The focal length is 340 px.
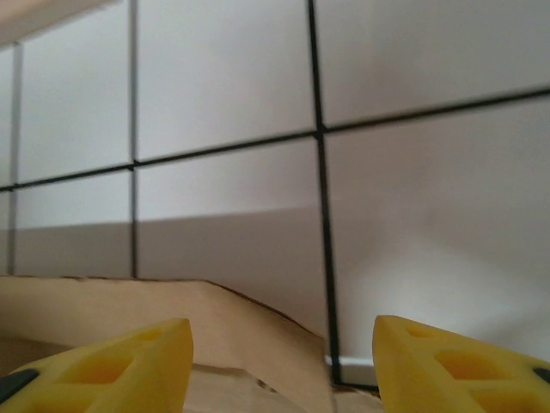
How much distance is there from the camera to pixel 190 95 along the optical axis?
0.546 ft

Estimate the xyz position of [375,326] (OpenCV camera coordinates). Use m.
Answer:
(0.027, 0.031, 0.089)

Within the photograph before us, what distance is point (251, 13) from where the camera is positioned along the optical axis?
6.18 inches

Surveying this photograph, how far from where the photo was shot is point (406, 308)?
122 mm

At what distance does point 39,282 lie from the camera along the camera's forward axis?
0.618ft

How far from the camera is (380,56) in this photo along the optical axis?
0.435 feet

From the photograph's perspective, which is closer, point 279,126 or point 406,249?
point 406,249

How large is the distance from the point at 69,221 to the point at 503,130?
212 mm

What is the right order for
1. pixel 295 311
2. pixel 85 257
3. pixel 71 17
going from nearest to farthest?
pixel 295 311 < pixel 85 257 < pixel 71 17

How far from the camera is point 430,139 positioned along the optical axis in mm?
123

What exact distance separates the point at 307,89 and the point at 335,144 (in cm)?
2.7

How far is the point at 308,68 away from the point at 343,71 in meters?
0.01

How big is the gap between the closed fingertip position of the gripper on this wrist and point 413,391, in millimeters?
37

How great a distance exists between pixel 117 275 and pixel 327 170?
0.12m

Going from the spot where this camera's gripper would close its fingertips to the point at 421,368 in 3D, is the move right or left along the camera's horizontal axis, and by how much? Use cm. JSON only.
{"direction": "right", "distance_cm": 2.5}

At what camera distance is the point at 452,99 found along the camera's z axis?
122 mm

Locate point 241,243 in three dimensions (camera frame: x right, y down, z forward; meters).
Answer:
(-0.015, 0.015, 0.149)

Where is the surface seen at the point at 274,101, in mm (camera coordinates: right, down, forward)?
(0, -47, 149)

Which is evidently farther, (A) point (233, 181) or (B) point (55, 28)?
(B) point (55, 28)

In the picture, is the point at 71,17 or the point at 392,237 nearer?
the point at 392,237

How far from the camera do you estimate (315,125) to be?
14.1cm

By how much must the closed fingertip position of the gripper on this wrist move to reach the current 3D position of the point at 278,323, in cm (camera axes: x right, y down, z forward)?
(0.0, 1.2, 4.5)

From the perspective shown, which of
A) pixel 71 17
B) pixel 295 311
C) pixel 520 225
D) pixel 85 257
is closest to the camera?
pixel 520 225

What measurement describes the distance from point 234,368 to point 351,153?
103 mm

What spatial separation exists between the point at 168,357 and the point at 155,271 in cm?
9.6

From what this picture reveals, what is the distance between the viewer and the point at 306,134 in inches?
5.59

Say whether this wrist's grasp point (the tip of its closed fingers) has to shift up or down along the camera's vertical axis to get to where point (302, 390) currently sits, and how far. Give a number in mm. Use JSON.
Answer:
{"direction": "down", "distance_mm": 35}
